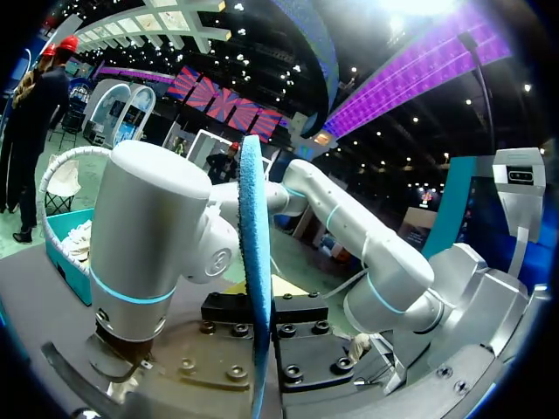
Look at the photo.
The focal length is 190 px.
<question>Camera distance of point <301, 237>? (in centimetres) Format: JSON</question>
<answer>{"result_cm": 634.9}</answer>
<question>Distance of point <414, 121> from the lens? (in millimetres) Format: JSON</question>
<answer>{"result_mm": 3500}</answer>
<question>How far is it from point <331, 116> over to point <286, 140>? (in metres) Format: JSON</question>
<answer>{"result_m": 2.038}</answer>
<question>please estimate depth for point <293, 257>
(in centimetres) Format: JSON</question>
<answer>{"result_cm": 429.0}</answer>
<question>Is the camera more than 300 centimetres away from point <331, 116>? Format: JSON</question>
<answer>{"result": true}</answer>
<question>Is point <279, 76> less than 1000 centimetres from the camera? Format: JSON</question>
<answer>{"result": true}</answer>
